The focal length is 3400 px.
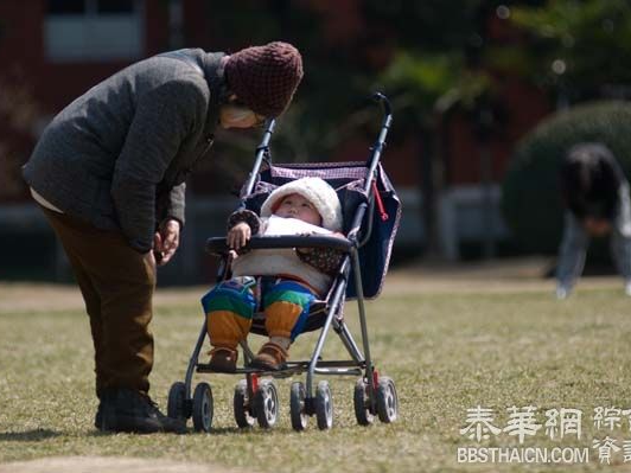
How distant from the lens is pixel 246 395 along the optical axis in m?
16.5

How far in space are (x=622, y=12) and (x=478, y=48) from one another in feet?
17.7

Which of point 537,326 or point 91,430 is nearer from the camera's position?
point 91,430

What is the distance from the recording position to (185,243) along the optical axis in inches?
2532

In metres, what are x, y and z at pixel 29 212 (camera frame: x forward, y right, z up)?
(65.55, -5.53, 0.46)

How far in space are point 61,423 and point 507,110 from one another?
1784 inches

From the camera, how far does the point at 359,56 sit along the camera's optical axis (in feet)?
200

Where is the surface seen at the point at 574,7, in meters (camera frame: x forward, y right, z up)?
(56.33, 4.30, 3.79)

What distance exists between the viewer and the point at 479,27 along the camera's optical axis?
60.6 m

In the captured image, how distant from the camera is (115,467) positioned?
13.6m

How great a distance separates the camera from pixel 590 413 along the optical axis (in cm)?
1664

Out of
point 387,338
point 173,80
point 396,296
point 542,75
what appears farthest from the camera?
point 542,75

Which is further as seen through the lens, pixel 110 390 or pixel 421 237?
pixel 421 237

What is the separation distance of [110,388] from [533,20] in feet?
131

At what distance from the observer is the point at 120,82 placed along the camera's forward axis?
51.7 feet

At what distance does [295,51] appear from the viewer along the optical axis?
15.8 metres

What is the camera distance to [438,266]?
59038 millimetres

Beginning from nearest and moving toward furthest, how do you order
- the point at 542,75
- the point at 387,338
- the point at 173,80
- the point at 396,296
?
the point at 173,80 → the point at 387,338 → the point at 396,296 → the point at 542,75

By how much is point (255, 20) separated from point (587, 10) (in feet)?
20.3

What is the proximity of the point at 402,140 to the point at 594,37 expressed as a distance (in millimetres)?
5403

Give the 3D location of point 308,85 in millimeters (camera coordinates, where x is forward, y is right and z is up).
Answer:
(58906, -113, 2612)

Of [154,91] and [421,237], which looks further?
[421,237]

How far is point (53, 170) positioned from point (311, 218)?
6.56 feet
